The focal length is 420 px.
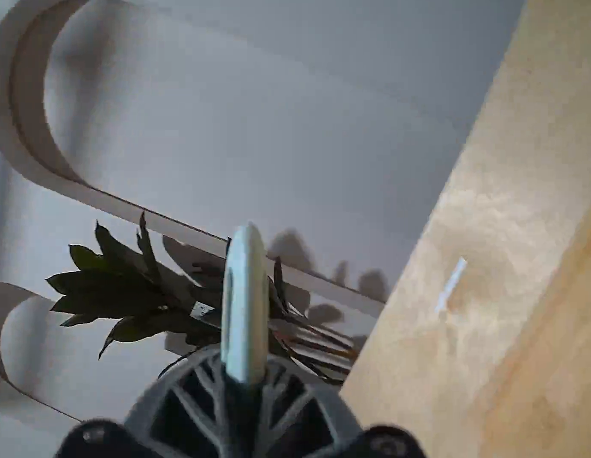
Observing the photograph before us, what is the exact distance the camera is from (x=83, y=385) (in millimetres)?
1997

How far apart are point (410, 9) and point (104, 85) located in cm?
121.3

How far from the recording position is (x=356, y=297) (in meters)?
1.752

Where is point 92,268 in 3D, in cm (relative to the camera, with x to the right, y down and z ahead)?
(-67.9, 13.4, 132.3)

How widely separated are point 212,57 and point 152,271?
0.865 metres

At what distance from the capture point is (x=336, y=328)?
1674 mm

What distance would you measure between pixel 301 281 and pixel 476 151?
4.506 feet

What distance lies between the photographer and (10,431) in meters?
1.866

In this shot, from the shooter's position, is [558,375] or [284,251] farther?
[284,251]

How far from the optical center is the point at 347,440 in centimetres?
7.4

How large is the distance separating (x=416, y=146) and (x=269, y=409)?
1.669 m

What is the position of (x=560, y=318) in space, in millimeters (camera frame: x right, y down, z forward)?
(110, 36, 169)

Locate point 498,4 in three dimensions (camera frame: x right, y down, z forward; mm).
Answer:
(682, -740, 1337)

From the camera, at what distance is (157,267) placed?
146.7cm

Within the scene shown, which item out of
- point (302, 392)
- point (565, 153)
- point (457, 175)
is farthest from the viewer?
point (457, 175)

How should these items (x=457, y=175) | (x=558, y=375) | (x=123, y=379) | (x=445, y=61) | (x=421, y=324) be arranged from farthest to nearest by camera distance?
1. (x=123, y=379)
2. (x=445, y=61)
3. (x=457, y=175)
4. (x=421, y=324)
5. (x=558, y=375)

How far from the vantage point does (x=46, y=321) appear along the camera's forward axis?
1.911 metres

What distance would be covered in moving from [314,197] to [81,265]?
0.927 meters

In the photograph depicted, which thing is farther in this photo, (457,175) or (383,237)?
(383,237)

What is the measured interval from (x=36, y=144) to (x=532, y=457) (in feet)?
6.712

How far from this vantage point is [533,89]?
0.965 ft

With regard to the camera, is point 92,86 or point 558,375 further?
point 92,86

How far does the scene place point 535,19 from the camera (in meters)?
0.320
